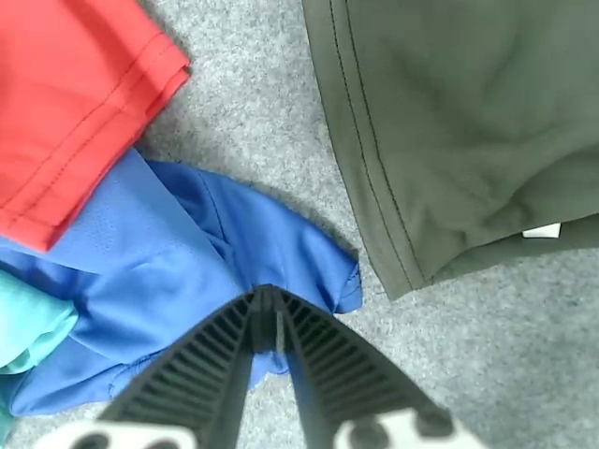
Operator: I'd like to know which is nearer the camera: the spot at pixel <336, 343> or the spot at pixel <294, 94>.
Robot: The spot at pixel <336, 343> sits closer.
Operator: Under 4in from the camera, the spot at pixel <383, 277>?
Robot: Nope.
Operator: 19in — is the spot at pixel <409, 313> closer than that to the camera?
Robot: Yep.
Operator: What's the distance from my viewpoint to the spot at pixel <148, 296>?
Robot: It's about 7.5in away.
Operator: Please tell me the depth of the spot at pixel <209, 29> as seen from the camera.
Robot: Depth: 7.8in.
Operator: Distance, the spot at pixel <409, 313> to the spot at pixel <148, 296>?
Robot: They're about 4.9in apart.
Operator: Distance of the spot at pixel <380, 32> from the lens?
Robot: The camera is 7.4in from the spot at pixel <380, 32>.
